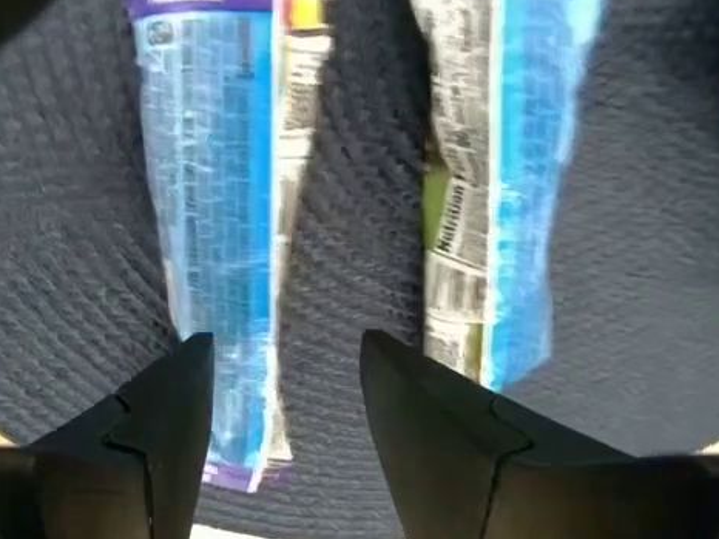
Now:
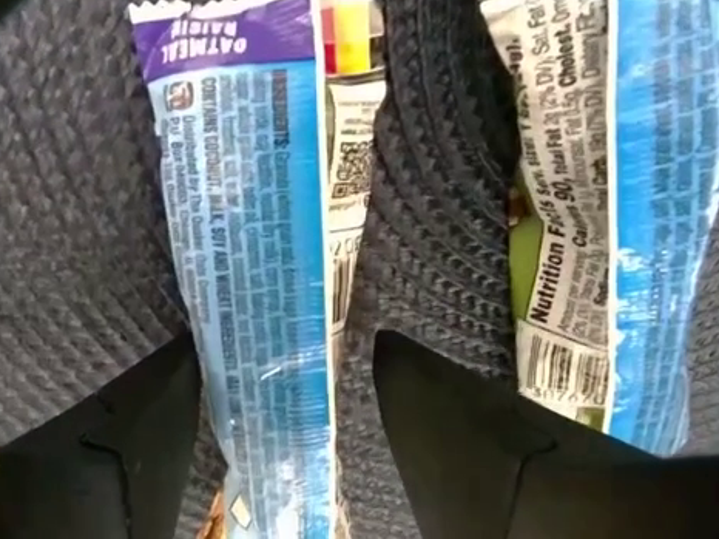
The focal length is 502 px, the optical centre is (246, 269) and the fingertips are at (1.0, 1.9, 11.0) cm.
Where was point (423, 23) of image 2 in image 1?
out of view
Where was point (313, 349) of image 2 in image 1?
[261, 252]
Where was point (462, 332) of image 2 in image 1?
[384, 262]
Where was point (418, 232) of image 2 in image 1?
[353, 172]
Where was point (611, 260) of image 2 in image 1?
[494, 195]
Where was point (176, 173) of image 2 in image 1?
[155, 98]
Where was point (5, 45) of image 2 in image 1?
out of view
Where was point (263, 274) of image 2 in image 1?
[223, 185]
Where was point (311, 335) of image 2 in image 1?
[260, 240]
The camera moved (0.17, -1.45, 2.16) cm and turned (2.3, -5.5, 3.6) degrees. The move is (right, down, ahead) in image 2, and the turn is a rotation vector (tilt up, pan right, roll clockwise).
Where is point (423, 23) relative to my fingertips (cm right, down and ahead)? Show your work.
In image 1: out of view, so can't triangulate
Depth ~ 9.1 cm
Right of the camera = (x - centre x) * depth / focal length = (423 - 246) * 9.1 / 502 = 3.2 cm
Down from the camera = (y - centre y) * depth / focal length = (23 - 269) * 9.1 / 502 = -4.5 cm
Offset = (right, down, depth) - fingertips = (3.2, -4.5, 9.1) - (1.0, 1.9, 11.0) = (2.2, -6.4, -1.9) cm
Between the fingers? no
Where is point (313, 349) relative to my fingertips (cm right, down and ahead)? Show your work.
In image 1: (261, 252)
Lens distortion: small
Corrected for the turn = (261, 252) rotated by (-2.3, 5.5, -3.6) degrees = (309, 270)
Disparity in y = 270 - 349 = -79 px
Pixels from centre = 270 - 269 = 1 px
Depth = (focal length * move down - pixels from centre * move ahead) / disparity = (502 * (-1.45) - 1 * 2.16) / (-79) = (-727.9 - 2.16) / (-79) = -730.06 / (-79) = 9.2 cm
Right of the camera = (x - centre x) * depth / focal length = (313 - 246) * 9.2 / 502 = 1.2 cm
Down from the camera = (y - centre y) * depth / focal length = (349 - 269) * 9.2 / 502 = 1.5 cm
Offset = (right, down, depth) - fingertips = (1.2, 1.5, 9.2) - (1.0, 1.9, 11.0) = (0.2, -0.4, -1.8) cm
Between the fingers? yes
